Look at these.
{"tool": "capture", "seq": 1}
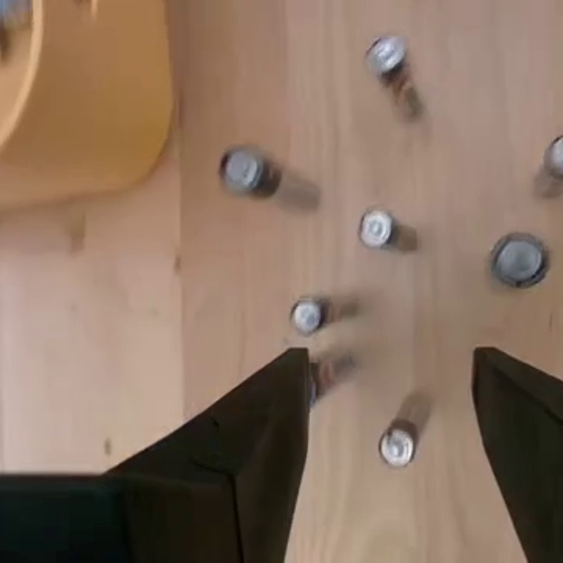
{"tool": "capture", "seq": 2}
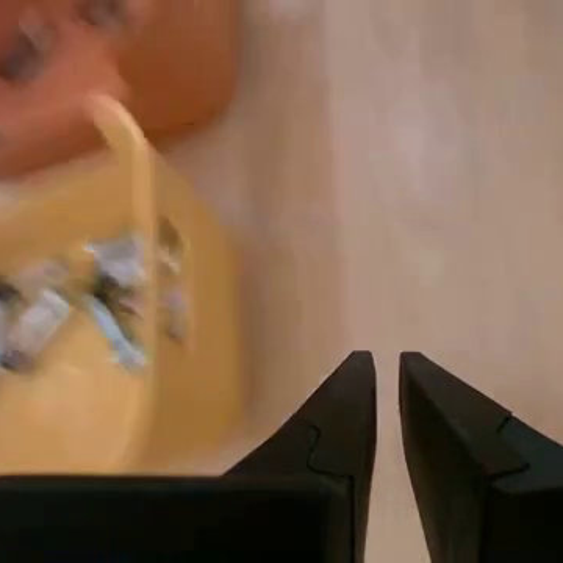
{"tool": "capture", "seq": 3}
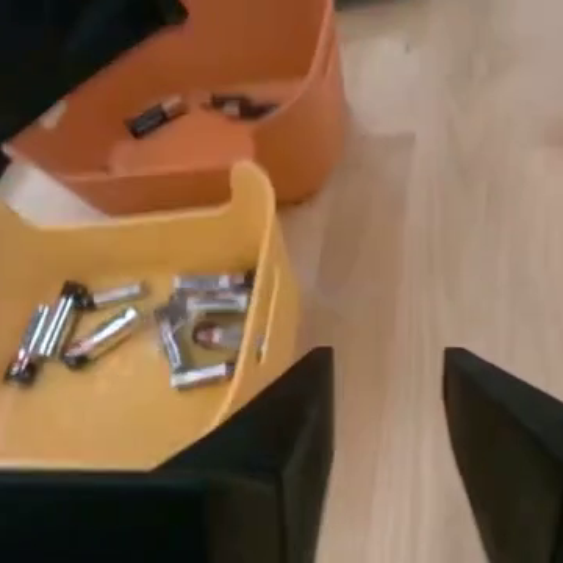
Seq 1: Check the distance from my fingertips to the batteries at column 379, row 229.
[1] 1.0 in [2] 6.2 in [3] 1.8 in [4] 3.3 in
3

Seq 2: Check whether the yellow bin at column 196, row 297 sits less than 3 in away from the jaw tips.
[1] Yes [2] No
2

